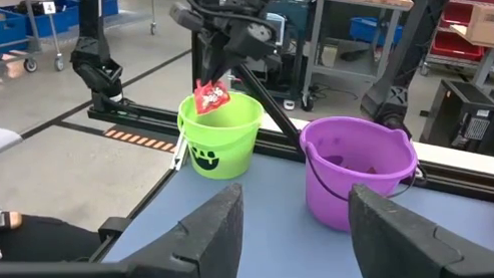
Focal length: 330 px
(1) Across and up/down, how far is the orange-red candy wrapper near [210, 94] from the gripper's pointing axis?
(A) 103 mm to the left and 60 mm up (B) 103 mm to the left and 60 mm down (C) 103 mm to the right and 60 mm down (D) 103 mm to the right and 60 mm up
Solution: B
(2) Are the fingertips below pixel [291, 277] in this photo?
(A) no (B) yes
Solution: A
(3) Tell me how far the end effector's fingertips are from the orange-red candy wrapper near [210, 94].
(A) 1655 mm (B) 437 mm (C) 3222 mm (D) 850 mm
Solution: B
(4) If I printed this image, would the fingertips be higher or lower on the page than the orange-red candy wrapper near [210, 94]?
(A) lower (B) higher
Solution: A
